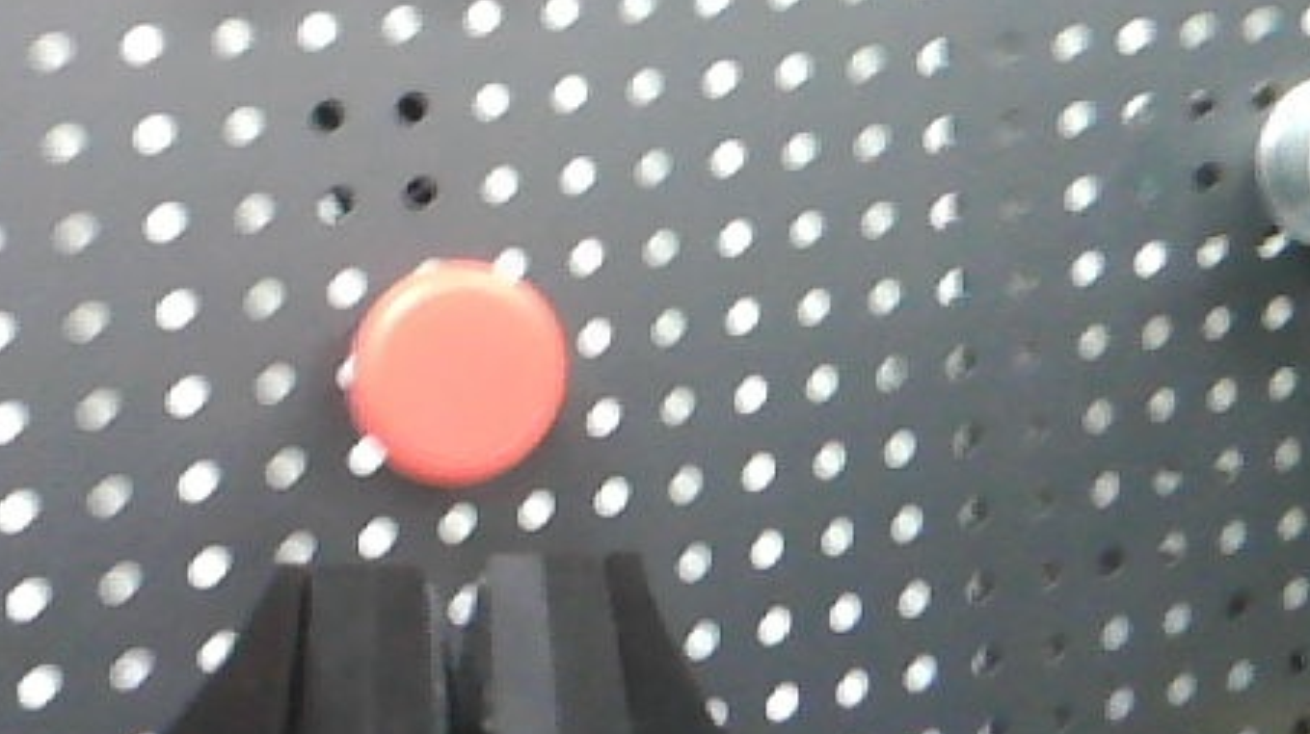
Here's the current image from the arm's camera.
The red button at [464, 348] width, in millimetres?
39 millimetres

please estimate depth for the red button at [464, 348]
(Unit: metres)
0.253 metres

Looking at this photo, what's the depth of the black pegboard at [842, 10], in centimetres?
28.5 centimetres

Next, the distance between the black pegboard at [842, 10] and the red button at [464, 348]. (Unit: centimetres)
10.6 centimetres

